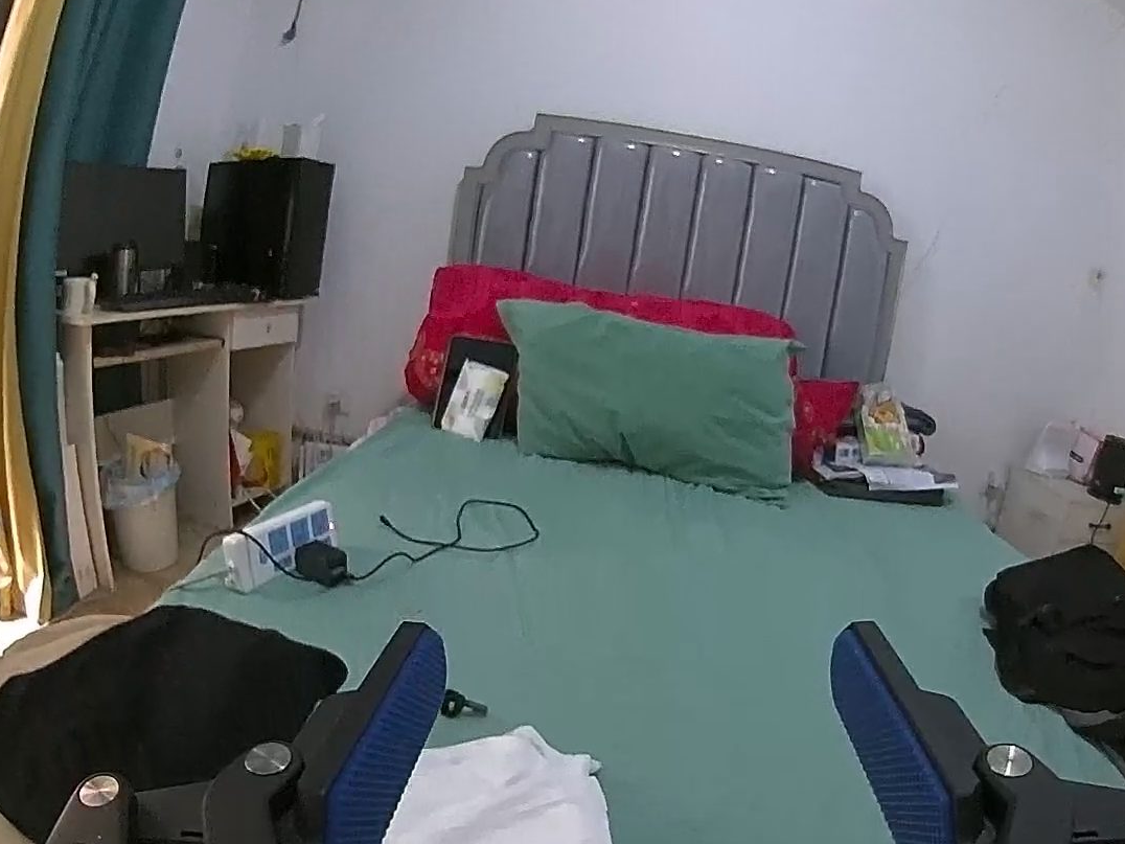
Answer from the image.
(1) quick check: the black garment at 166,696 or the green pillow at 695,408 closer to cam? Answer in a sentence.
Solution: The black garment sits closer.
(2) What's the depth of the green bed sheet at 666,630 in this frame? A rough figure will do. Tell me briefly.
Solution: Around 806 mm.
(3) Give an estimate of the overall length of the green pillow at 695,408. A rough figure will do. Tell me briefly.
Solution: Estimated 620 mm.
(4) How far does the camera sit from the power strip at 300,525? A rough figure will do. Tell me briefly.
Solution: Approximately 774 mm.
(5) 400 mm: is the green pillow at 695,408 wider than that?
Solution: No.
